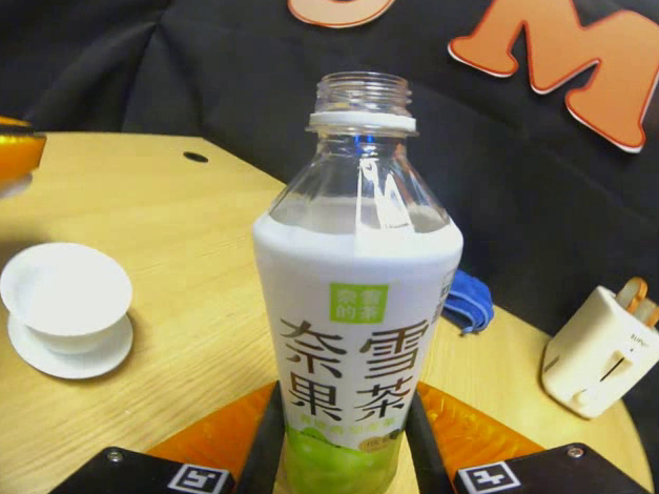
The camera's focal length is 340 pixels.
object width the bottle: 4.9 centimeters
